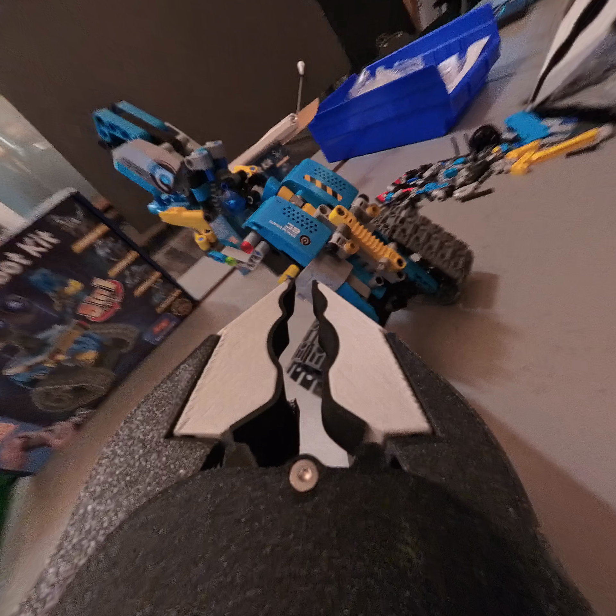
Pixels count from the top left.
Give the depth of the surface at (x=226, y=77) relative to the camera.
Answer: That's 15.0 in.
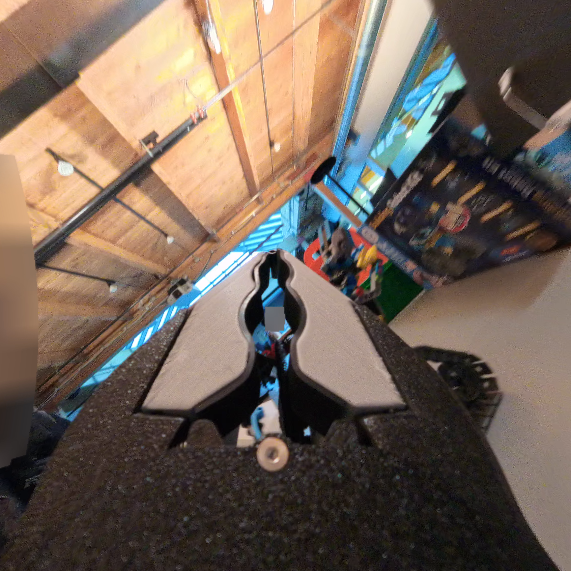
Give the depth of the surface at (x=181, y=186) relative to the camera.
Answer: That's 156.1 in.
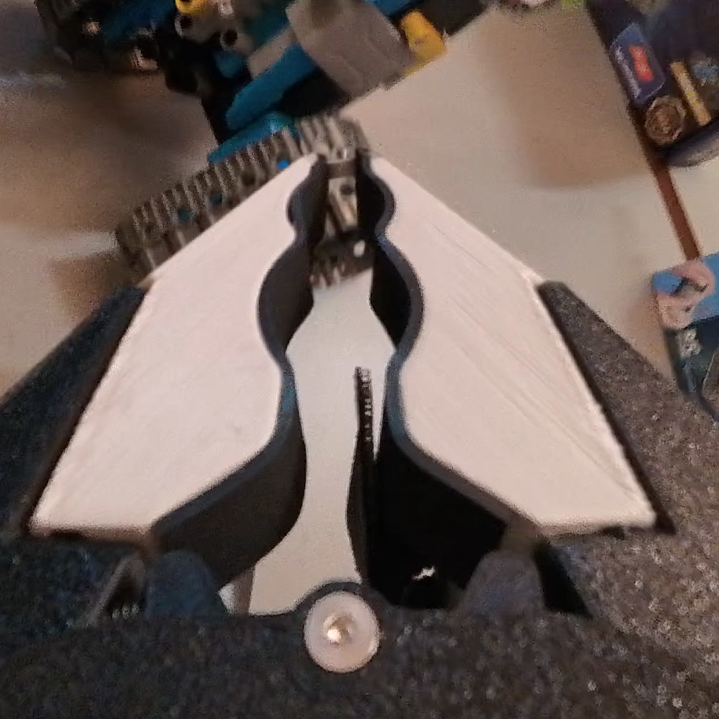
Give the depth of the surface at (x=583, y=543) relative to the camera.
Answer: That's 2.7 in.
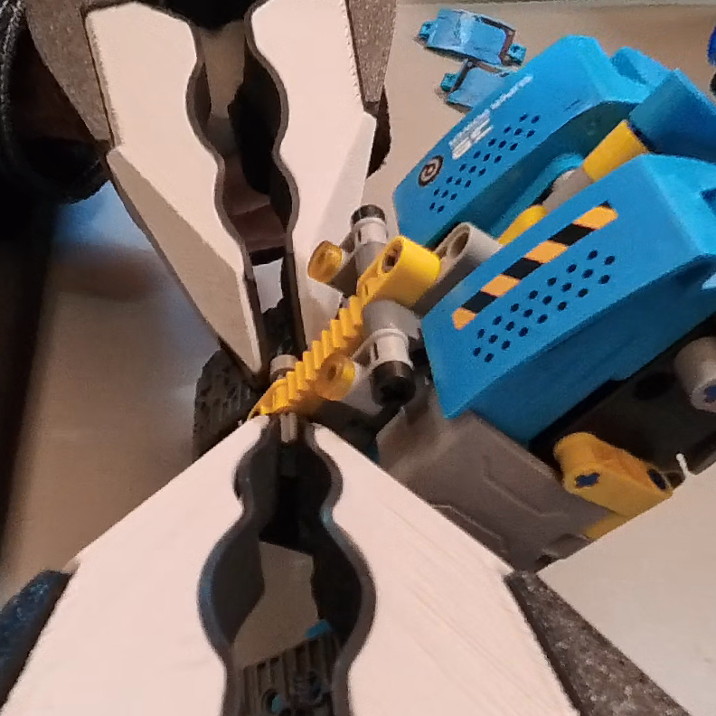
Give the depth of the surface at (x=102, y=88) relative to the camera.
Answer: That's 7.2 in.
